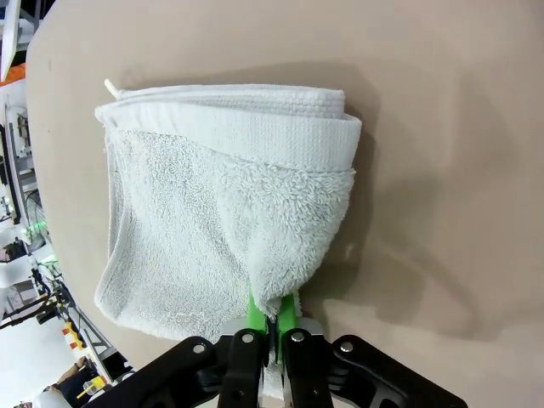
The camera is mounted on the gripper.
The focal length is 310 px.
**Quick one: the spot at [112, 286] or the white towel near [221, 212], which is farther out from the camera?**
spot at [112, 286]

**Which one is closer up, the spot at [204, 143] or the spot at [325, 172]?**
spot at [325, 172]

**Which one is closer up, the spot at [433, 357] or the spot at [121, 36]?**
spot at [433, 357]

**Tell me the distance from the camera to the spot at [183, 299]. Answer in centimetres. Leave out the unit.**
18.5

